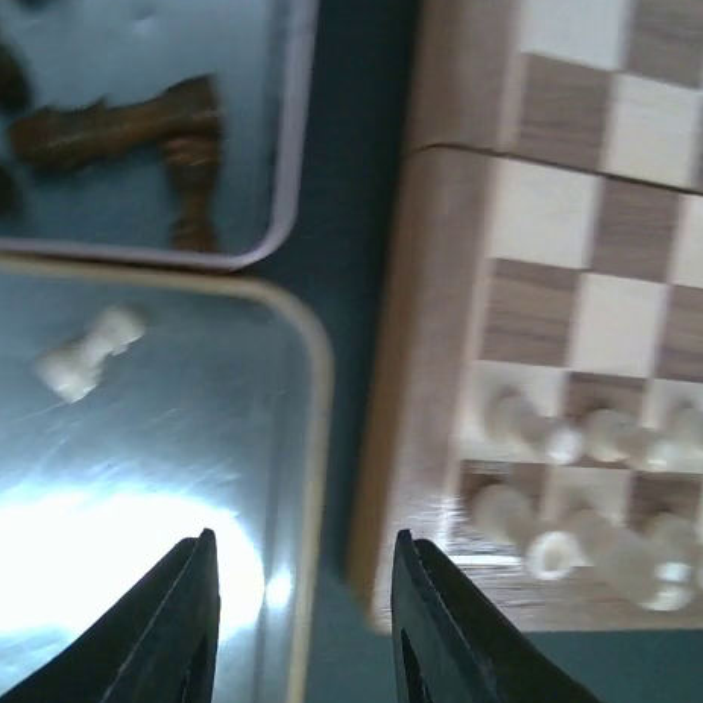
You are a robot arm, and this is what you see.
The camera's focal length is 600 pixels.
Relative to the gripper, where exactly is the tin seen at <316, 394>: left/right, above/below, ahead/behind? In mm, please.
Right by 1 mm / up by 8 mm / forward by 45 mm
